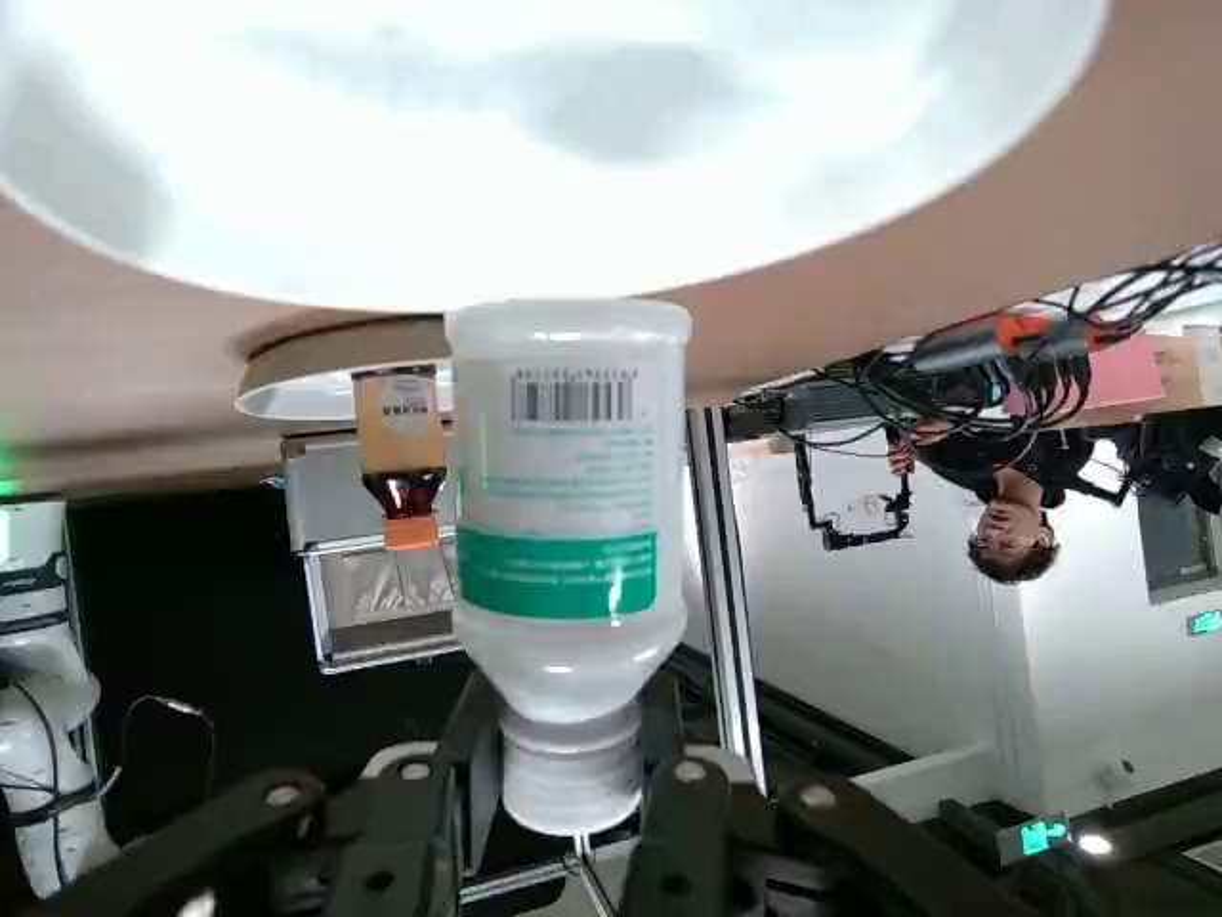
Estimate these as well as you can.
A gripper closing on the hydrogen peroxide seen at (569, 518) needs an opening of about 41 mm.
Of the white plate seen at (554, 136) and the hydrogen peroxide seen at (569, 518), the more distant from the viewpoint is the white plate.
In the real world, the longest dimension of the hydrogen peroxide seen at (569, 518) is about 99 mm.
